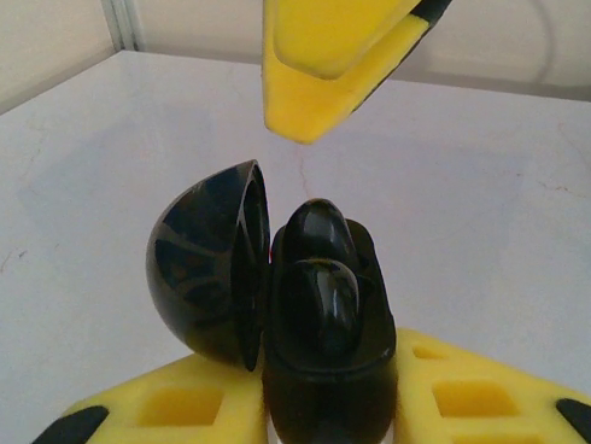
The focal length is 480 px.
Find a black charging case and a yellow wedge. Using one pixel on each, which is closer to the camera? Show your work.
Black charging case: at (323, 371), depth ~ 6.3 cm
Yellow wedge: at (335, 10), depth ~ 8.8 cm
Depths: 6.3 < 8.8
Closer: black charging case
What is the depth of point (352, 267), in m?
0.088
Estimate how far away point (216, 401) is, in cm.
6.8
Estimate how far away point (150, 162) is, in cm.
47.6
